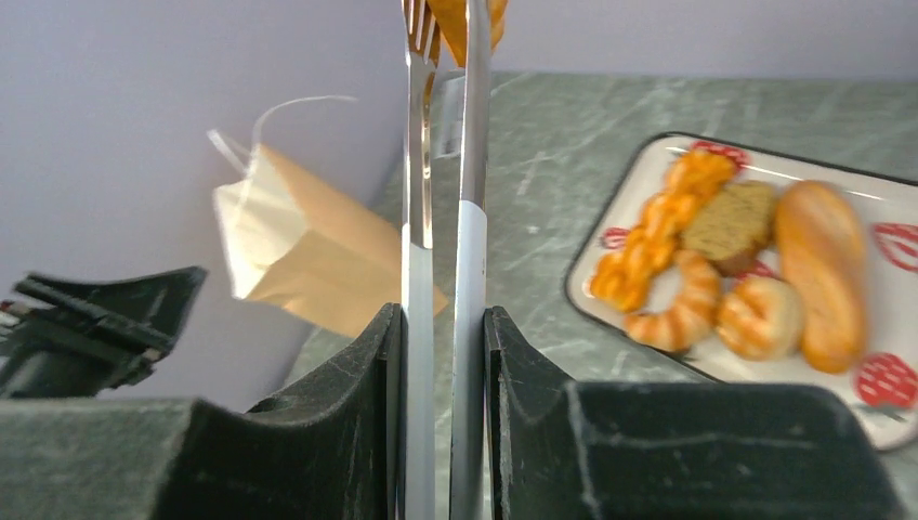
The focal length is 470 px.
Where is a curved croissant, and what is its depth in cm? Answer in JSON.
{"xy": [667, 330], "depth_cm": 48.6}
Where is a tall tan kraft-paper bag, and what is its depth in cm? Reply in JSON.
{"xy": [311, 246], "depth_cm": 50.5}
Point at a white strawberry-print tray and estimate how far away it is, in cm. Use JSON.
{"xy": [878, 389], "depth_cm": 41.7}
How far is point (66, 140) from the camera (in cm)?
52.3
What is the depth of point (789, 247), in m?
0.454
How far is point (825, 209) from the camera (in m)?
0.452
